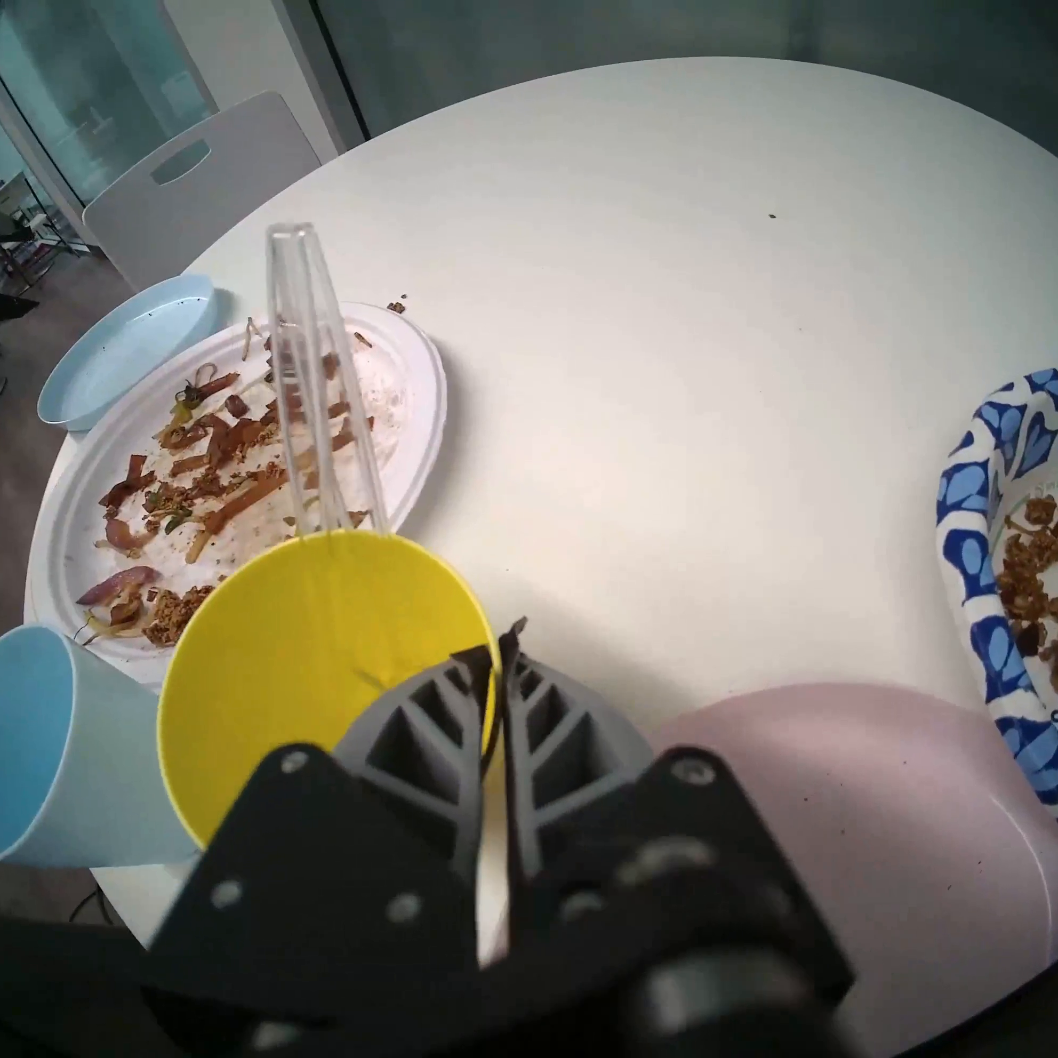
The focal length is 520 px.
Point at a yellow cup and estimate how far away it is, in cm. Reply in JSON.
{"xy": [330, 618], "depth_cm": 15.9}
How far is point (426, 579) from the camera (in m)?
0.145
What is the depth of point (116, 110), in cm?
170.9
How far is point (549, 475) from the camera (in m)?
0.234
